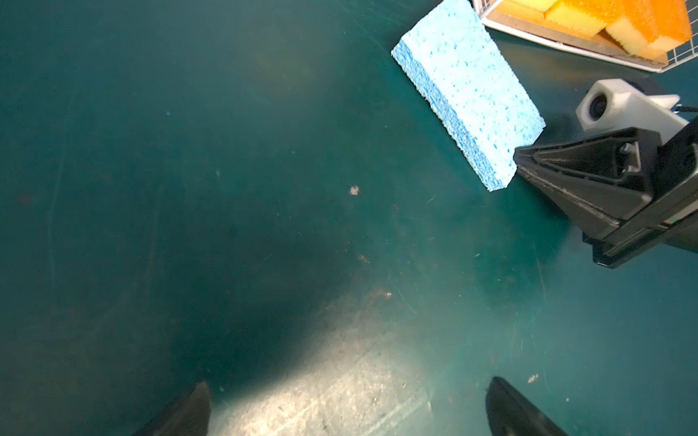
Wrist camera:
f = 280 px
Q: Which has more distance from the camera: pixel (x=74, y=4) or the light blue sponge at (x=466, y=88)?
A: the light blue sponge at (x=466, y=88)
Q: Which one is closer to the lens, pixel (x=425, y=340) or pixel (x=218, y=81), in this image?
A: pixel (x=218, y=81)
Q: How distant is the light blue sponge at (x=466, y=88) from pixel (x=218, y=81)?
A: 155mm
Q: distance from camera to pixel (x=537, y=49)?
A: 253mm
